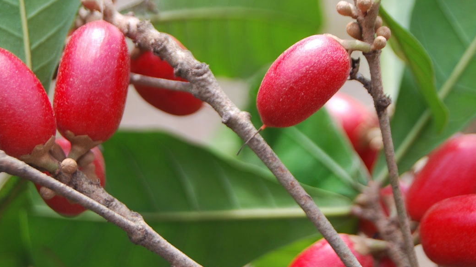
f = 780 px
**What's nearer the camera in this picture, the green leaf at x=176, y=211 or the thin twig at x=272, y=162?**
The thin twig.

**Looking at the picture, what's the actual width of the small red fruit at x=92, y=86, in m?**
Approx. 0.012m.

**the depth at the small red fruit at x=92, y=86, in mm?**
Approx. 131mm.

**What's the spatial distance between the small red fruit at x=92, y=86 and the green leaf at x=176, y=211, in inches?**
Approx. 2.2in.

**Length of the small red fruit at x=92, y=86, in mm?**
Approx. 24mm.

